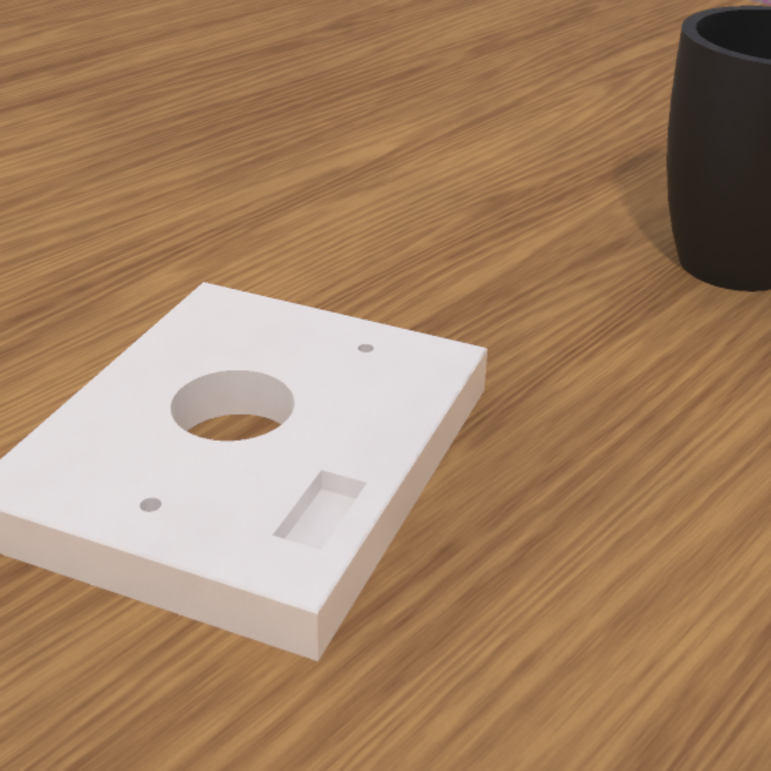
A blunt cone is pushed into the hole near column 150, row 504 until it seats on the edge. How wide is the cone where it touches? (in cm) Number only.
0.5

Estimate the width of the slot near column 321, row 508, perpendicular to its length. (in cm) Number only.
1.1

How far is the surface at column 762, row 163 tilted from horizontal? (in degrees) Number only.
86

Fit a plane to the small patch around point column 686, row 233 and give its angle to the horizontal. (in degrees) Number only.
74

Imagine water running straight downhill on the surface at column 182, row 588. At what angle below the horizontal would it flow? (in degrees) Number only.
90

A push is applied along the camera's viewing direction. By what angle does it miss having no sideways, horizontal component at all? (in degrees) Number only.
56

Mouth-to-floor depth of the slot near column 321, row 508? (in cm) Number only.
0.6

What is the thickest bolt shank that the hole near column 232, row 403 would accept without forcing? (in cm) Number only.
3.0

